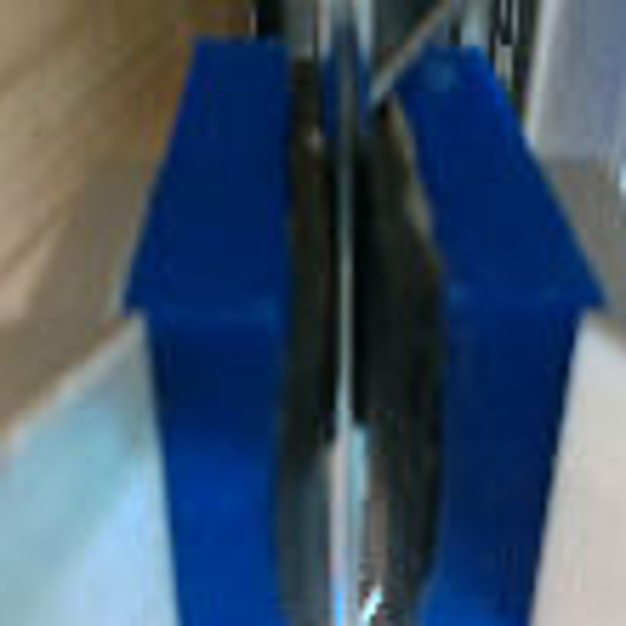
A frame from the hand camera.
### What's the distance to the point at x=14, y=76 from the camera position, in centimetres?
13.3 cm

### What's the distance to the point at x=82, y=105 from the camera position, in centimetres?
14.9 cm

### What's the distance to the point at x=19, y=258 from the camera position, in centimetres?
14.3 cm

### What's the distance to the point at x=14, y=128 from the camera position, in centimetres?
13.5 cm

